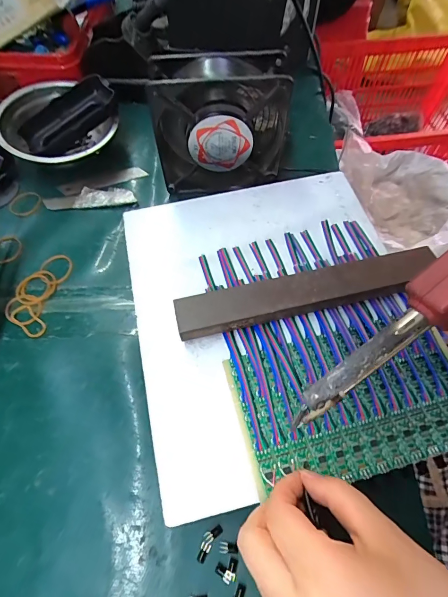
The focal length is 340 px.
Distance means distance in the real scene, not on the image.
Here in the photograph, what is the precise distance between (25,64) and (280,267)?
0.40 m

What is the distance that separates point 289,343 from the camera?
0.847 feet

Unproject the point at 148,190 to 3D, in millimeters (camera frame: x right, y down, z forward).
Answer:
(-85, -121, 380)

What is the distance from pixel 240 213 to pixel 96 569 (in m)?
0.29

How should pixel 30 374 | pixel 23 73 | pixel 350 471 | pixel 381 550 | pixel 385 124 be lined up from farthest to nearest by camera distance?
pixel 385 124
pixel 23 73
pixel 30 374
pixel 350 471
pixel 381 550

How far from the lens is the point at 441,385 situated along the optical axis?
0.793 feet

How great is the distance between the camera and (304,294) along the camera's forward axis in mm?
256

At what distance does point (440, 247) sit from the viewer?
2.238 ft

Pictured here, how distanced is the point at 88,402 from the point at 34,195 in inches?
9.48

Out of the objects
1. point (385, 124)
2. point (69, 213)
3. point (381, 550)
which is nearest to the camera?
point (381, 550)

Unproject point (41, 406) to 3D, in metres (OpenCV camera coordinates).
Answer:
(-0.147, 0.087, 0.274)

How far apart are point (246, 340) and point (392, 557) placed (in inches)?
5.78

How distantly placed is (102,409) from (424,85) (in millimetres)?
1755

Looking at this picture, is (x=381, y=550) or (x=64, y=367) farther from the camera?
(x=64, y=367)

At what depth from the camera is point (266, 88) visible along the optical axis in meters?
0.28

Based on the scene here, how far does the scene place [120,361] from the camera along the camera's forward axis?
0.945ft

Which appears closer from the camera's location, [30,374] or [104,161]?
[30,374]

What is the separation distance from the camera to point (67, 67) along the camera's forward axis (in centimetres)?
40.6

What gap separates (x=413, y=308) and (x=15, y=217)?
14.99 inches

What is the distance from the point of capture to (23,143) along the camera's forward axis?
362mm

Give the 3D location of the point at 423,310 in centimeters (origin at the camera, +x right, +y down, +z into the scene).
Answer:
(10.9, 0.6, 18.6)

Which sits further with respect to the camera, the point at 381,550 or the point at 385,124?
the point at 385,124

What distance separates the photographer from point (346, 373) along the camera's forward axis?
196 millimetres
